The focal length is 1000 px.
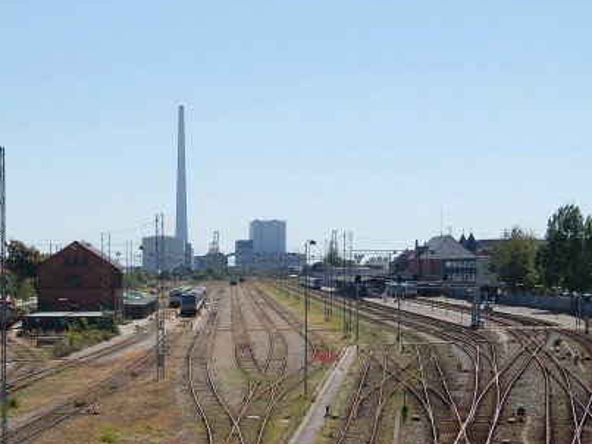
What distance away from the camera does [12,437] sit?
3239cm

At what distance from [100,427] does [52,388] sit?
40.3 ft

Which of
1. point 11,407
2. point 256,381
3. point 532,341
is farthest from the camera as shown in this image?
point 532,341

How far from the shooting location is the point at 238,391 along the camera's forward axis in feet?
142

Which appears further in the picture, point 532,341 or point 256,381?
point 532,341

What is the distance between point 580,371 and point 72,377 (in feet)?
80.7

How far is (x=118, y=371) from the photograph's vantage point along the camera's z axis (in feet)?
169

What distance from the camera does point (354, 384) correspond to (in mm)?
44348

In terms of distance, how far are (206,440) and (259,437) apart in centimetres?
168

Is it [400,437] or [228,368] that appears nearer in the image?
[400,437]

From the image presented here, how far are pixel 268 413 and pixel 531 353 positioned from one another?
21618 millimetres

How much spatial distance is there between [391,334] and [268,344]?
905 cm

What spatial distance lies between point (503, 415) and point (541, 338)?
87.7 feet

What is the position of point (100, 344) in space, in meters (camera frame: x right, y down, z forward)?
(-13.55, 8.52, 68.38)

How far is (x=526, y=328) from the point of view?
225 feet

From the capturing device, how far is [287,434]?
106ft

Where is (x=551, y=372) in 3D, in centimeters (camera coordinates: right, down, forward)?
(1150, 682, 4577)

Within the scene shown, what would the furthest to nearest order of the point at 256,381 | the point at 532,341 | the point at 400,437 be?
the point at 532,341, the point at 256,381, the point at 400,437

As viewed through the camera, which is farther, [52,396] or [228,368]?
[228,368]

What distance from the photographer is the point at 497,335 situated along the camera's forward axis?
209 ft

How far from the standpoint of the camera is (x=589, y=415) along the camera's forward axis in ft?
116

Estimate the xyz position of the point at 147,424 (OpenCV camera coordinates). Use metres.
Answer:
(-5.19, 7.08, 34.52)

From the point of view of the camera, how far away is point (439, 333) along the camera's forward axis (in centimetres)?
6791
